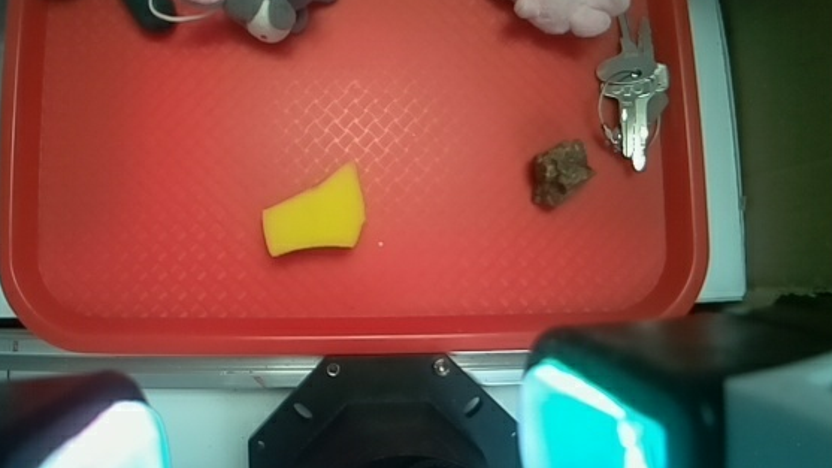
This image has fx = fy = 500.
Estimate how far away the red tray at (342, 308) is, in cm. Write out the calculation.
Physical span ≈ 40.8 cm
Opposite edges: (3, 108), (696, 108)
Span in pixels = 696 - 3 = 693 px
Depth = focal length * physical span / span in pixels = 500 * 40.8 / 693 = 29.4 cm
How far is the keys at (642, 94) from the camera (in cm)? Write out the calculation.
Physical span ≈ 3.8 cm
Opposite edges: (601, 94), (665, 94)
Span in pixels = 665 - 601 = 64 px
Depth = focal length * physical span / span in pixels = 500 * 3.8 / 64 = 29.7 cm
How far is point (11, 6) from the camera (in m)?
0.279
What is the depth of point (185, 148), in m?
0.286
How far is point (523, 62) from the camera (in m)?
0.294
